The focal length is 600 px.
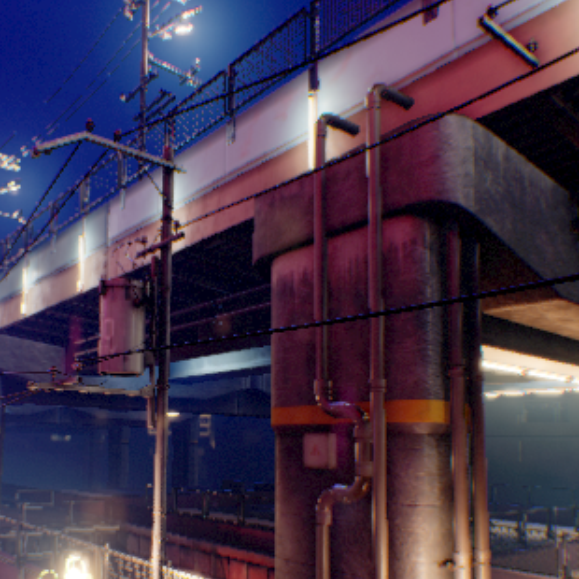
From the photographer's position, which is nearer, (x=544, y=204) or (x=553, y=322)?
(x=544, y=204)

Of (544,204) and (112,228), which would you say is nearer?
(544,204)

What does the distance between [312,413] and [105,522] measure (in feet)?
80.8

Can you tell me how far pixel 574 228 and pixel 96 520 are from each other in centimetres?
2788

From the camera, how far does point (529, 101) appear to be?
382 inches

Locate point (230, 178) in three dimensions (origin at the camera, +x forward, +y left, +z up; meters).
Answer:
(14.22, 1.45, 2.47)

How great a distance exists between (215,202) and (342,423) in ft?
22.6

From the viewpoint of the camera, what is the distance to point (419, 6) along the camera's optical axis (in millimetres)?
11268

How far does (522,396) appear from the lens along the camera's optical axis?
50.9 metres

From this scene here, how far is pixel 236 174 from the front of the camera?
1410 centimetres

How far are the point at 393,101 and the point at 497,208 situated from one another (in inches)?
95.9

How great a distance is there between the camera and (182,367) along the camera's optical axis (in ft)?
96.5

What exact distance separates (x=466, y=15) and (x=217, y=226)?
6307 mm

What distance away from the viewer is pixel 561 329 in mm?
13969

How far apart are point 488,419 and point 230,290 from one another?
39608 millimetres

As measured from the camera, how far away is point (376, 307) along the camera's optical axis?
9380 mm

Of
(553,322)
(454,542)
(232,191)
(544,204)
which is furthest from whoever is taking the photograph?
(232,191)

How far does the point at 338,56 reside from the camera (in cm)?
1241

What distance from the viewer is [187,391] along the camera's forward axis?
31.7m

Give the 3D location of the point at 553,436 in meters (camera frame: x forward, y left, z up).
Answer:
(48.62, -19.76, -11.58)

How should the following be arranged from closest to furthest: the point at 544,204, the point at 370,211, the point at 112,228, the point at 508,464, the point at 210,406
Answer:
the point at 370,211 → the point at 544,204 → the point at 112,228 → the point at 210,406 → the point at 508,464

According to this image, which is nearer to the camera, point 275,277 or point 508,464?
point 275,277

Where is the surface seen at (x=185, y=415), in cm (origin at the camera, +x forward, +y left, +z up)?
(6226, 1129, -1364)
